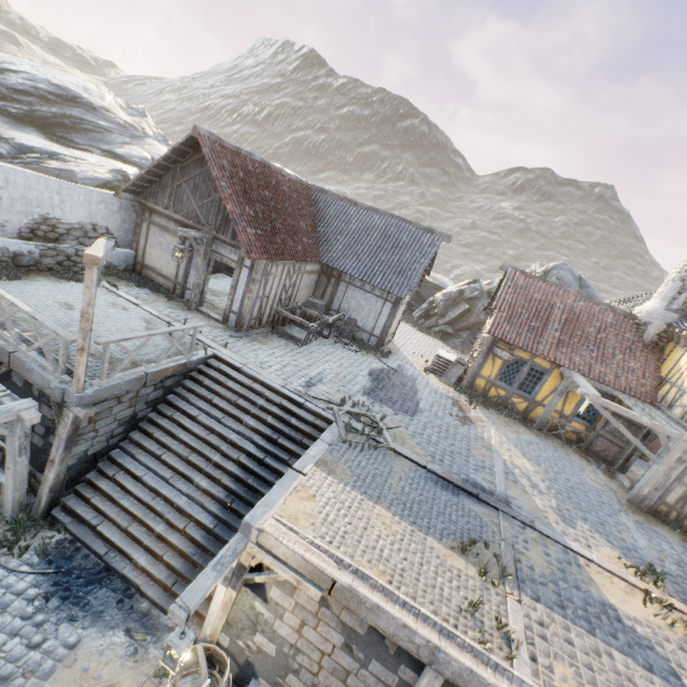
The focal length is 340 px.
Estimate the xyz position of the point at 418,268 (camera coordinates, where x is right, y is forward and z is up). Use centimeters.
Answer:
(332, 1529, 332)

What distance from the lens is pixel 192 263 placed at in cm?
1289

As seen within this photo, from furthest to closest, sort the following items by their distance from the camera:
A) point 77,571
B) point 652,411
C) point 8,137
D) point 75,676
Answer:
point 8,137, point 652,411, point 77,571, point 75,676

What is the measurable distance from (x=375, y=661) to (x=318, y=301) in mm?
12996

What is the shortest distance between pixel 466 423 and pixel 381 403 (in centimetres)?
353

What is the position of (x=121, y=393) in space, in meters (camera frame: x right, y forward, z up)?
(-5.30, 8.21, -1.19)

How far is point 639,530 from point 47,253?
67.5ft

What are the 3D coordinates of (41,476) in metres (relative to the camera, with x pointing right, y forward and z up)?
(-6.79, 7.71, -2.98)

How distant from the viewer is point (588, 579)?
7.59 meters

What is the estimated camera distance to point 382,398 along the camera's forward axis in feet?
39.7

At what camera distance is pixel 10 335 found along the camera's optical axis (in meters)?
8.00

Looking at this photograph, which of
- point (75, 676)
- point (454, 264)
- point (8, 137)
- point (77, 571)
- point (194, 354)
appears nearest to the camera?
point (75, 676)

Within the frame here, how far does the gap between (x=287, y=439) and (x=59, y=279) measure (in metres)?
9.51

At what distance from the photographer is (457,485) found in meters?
8.94

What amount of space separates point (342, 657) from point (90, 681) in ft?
14.2

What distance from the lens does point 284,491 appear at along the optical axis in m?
6.78

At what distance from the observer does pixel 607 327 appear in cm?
1461

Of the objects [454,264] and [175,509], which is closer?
[175,509]

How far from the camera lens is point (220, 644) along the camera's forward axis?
21.4ft

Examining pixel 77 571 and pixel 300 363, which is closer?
pixel 77 571

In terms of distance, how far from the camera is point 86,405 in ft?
24.1

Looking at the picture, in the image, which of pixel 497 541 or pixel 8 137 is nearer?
pixel 497 541

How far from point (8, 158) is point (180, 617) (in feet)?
69.0
